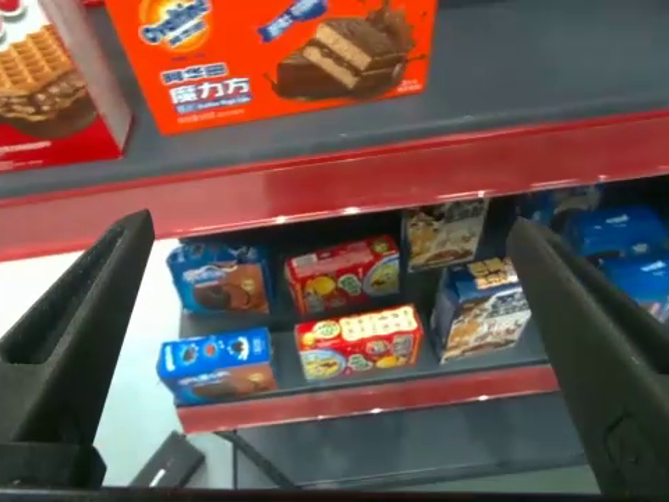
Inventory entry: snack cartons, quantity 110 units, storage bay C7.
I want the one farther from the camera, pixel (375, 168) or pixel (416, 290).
Pixel (416, 290).
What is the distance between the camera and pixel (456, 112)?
About 23.6 cm.
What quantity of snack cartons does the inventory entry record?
The inventory entry records a quantity of 110 units.
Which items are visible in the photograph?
Packaged food boxes, dark shelves with red edges, and gripper fingers.
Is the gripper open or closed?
The gripper is open, with its two fingers spread apart.
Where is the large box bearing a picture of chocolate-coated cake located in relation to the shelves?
The box is on the upper shelf, above the shelf that holds the smaller boxes.
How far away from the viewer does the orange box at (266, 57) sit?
Roughly 21.2 cm.
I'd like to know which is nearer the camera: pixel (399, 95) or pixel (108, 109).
Pixel (108, 109) is closest.
